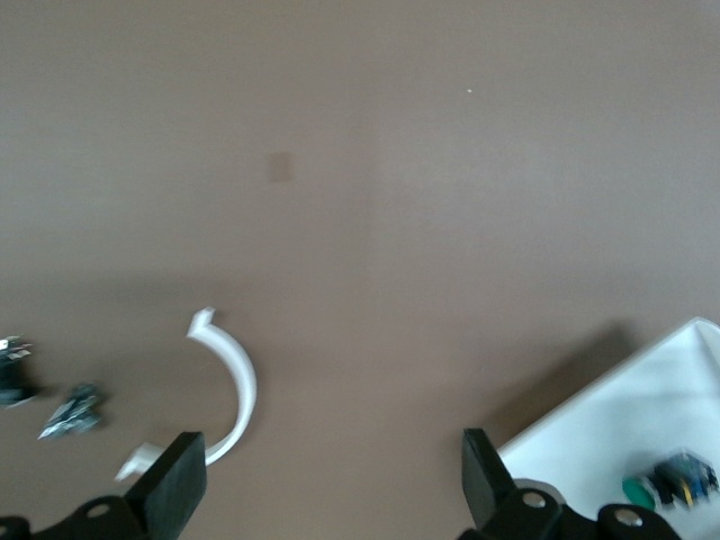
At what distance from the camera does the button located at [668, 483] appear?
Roughly 0.45 metres.
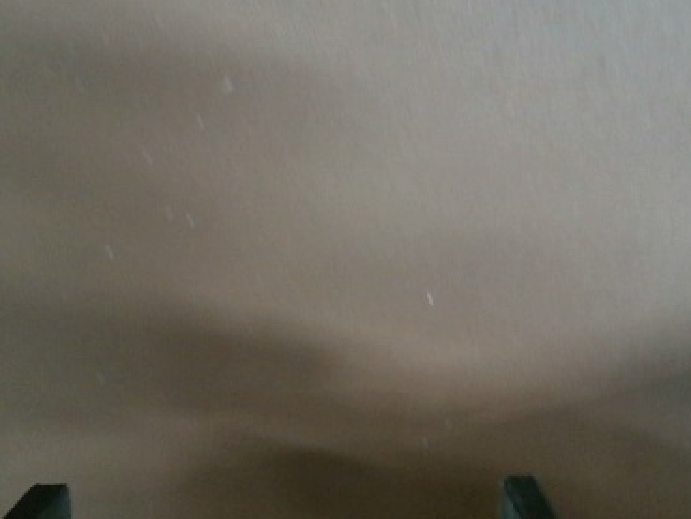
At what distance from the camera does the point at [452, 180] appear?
Roughly 0.19 metres.
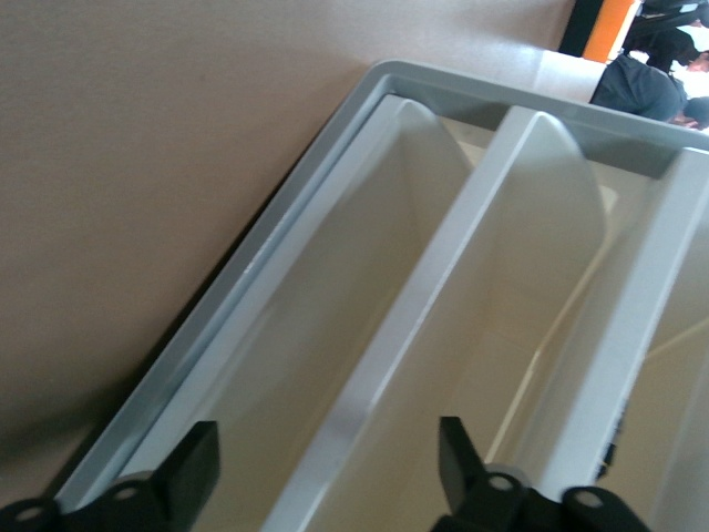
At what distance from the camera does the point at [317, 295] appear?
Roughly 0.20 metres.
